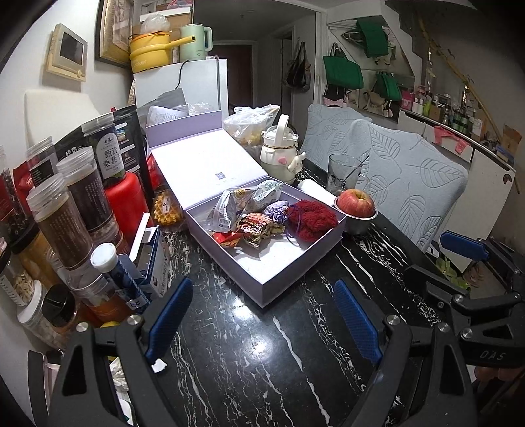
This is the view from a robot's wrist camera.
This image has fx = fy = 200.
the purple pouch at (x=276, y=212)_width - 1.7 inches
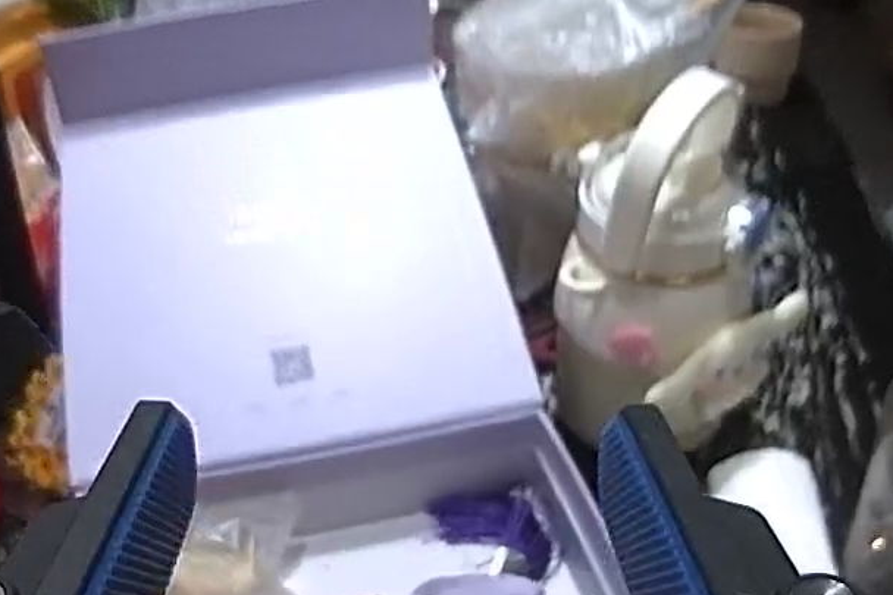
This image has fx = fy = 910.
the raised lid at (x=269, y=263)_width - 8.8 inches
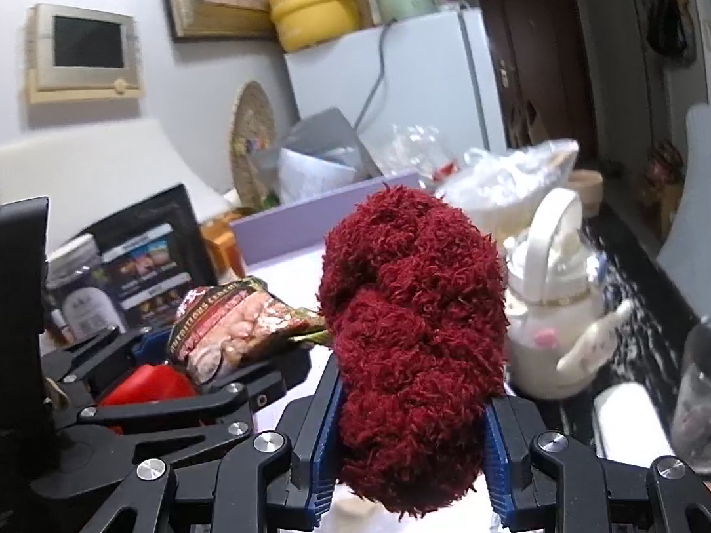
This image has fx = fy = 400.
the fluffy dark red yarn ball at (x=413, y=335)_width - 1.8 inches
